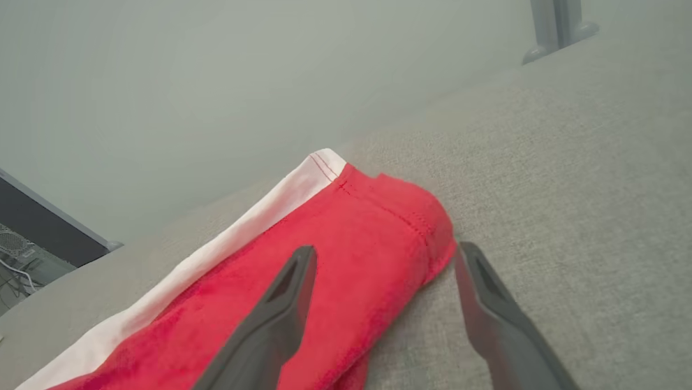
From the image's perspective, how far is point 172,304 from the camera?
0.228m

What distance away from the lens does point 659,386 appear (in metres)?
0.085

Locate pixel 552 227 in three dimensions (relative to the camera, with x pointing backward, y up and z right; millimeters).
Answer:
(-140, -14, 89)

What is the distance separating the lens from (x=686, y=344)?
0.088m

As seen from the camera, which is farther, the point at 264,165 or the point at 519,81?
the point at 264,165

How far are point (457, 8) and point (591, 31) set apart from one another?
20.0cm

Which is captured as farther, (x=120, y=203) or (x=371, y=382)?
(x=120, y=203)

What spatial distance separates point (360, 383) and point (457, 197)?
0.344 ft

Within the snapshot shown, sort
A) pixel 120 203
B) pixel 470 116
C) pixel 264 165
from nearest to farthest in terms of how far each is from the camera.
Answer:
1. pixel 470 116
2. pixel 264 165
3. pixel 120 203

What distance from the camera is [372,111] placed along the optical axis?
584 mm

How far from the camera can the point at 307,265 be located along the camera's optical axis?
96 millimetres

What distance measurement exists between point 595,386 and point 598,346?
0.043 feet

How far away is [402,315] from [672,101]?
0.171m

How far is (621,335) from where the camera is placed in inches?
3.89

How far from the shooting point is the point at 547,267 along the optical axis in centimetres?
12.8

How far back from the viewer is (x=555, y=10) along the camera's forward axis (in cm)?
47.0

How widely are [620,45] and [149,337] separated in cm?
34.6

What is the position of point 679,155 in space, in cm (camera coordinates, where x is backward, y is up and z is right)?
(-13.3, 1.8, 14.3)

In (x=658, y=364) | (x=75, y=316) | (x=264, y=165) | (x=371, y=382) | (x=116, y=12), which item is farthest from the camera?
(x=264, y=165)

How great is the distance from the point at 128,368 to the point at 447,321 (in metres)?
0.178

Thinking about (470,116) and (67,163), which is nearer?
(470,116)

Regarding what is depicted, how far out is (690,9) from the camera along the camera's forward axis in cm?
20.8

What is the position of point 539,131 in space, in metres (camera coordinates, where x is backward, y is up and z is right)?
(-0.189, 0.036, 0.110)
